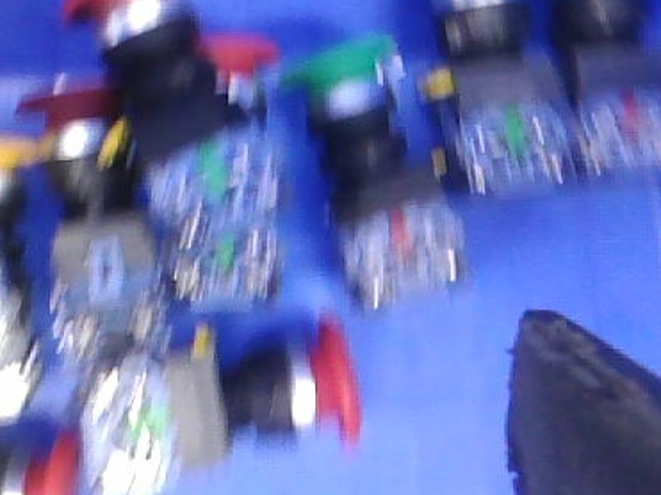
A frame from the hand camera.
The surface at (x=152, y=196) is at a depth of 8.9 inches.
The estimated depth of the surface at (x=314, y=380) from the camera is 10.0 inches.
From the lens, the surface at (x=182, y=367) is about 9.8 inches away.
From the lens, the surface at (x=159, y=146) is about 8.8 inches away.
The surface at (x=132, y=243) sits 9.5 inches from the camera.
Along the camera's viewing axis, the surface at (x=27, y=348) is 9.0 inches out.
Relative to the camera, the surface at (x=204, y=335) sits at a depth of 10.1 inches.
